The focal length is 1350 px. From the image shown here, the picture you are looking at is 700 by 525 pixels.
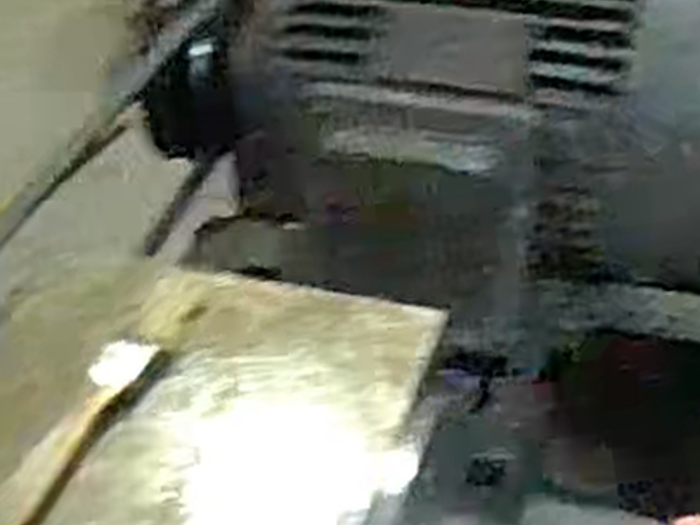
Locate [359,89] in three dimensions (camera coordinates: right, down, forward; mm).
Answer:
(5, -93, 728)

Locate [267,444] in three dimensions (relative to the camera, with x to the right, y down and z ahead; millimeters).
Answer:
(-29, 64, 468)

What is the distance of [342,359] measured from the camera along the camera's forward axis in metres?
0.493

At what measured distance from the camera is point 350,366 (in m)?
0.491

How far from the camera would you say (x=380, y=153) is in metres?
0.720

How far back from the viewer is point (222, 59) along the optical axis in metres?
0.798

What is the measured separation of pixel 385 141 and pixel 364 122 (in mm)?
16

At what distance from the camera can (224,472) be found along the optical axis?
18.11 inches

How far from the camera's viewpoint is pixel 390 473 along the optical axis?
1.501ft

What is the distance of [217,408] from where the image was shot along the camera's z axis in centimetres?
47.8

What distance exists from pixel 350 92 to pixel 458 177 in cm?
7.5

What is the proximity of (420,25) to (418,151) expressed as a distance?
0.227ft

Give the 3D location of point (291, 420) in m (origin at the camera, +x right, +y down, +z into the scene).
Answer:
(-0.021, 0.056, 0.475)

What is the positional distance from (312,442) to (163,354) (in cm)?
6.8

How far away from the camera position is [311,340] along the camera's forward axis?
0.501 m

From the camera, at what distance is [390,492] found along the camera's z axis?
45.3 centimetres

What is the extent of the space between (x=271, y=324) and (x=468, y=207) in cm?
23.3
